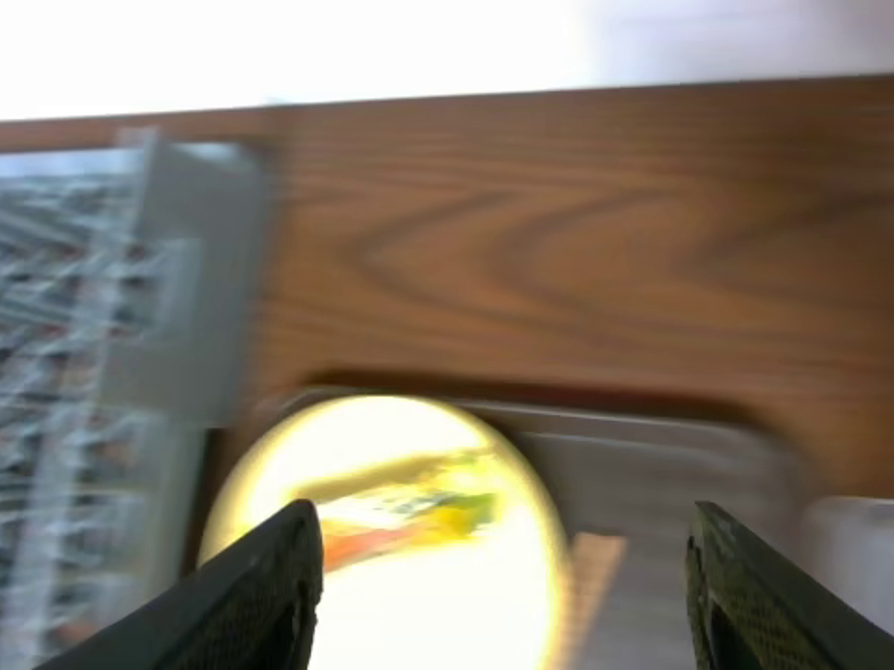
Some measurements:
how much do we shift the wrist sideways to center the fingers on the dish rack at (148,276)
Measure in cm. Tell me briefly.
18.8 centimeters left.
remaining fingertip advance to the dish rack? Measure in cm. Answer in a sentence.
I'd say 23.2 centimeters.
